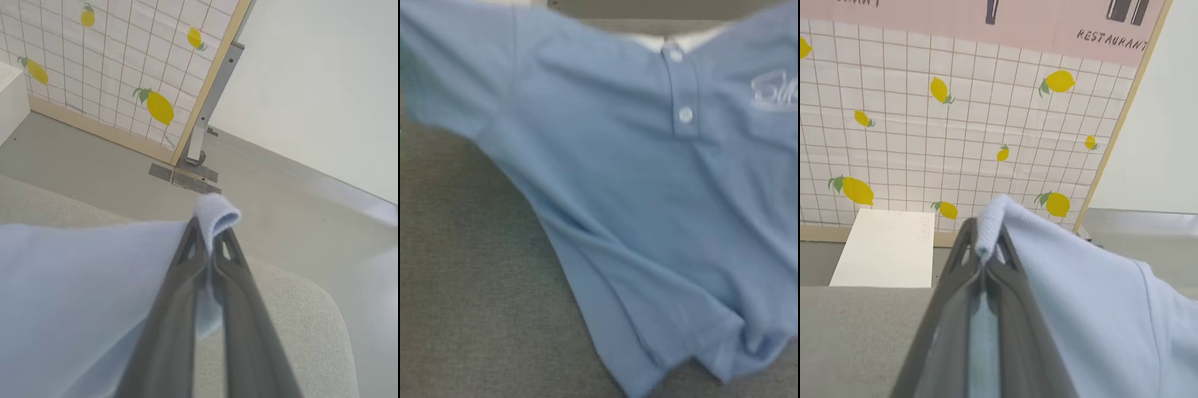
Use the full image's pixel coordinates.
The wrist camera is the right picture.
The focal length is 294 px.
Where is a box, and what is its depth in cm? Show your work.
Location: (885, 250)
Edges: (844, 247), (932, 251)
Size in the image = √((932 − 844)² + (251 − 247)²) = 88 px
Actual size ≈ 22.3 cm
Distance from the camera = focal length × actual size / size in the image = 294 × 22.3 / 88 = 74.5 cm
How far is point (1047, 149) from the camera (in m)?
0.800
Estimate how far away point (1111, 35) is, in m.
0.649
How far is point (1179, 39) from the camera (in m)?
0.815
